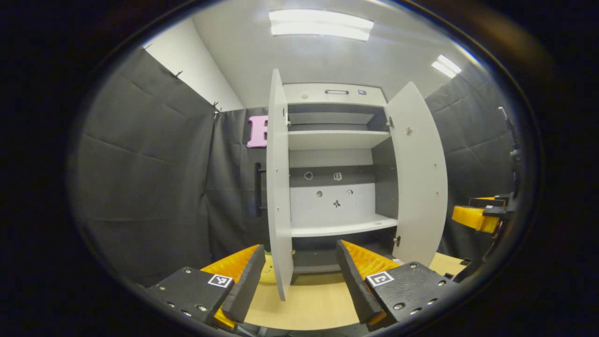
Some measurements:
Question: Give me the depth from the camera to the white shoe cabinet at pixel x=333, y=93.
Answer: 63.0 centimeters

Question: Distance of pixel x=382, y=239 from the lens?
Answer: 69.8 centimeters

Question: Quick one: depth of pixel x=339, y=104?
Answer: 62.7 centimeters

